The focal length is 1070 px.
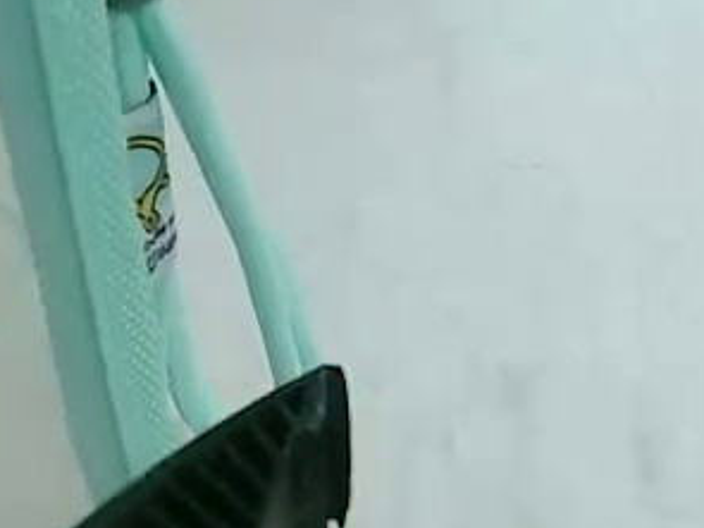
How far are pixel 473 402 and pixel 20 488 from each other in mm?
104

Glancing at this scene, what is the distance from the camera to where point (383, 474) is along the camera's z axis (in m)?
0.240

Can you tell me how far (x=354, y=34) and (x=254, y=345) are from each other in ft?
0.435

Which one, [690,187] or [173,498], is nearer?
[173,498]

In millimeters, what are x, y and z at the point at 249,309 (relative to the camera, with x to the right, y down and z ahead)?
(-26, 12, 276)

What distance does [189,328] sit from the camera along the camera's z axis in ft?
0.890

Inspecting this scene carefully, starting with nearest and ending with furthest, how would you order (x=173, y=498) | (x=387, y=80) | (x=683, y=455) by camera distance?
1. (x=173, y=498)
2. (x=683, y=455)
3. (x=387, y=80)

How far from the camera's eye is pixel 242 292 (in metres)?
0.280

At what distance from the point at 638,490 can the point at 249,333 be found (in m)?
0.101

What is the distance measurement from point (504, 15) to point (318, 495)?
0.874 feet

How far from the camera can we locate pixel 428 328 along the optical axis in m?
0.268

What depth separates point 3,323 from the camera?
0.903 ft

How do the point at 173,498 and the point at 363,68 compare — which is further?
the point at 363,68

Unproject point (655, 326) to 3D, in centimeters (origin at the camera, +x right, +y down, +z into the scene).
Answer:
(7.7, 1.6, 26.8)

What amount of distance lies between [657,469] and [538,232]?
7.7 centimetres

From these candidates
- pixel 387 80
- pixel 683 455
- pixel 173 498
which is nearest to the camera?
pixel 173 498

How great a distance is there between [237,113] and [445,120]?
6.3cm

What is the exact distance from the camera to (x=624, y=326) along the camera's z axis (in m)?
0.268

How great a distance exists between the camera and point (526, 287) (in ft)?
0.910

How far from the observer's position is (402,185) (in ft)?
0.999

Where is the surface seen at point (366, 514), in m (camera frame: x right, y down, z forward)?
(0.003, 0.055, 0.234)

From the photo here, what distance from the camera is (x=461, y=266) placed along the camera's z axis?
282mm

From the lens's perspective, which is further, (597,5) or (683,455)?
(597,5)
